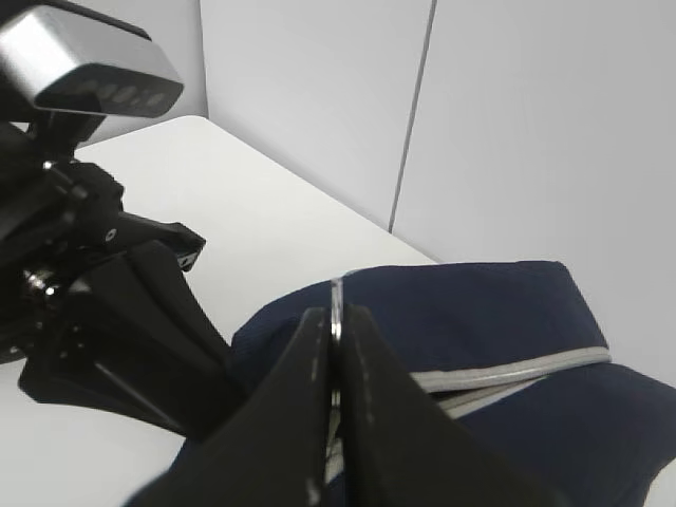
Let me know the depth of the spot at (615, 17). The spot at (615, 17) appears at a camera distance of 0.368 m.
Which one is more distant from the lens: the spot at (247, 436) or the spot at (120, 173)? In terms of distance to the camera, between the spot at (247, 436) and the spot at (120, 173) the larger belongs to the spot at (120, 173).
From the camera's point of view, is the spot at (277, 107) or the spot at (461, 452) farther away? Of the pair the spot at (461, 452) and the spot at (277, 107), the one farther out is the spot at (277, 107).
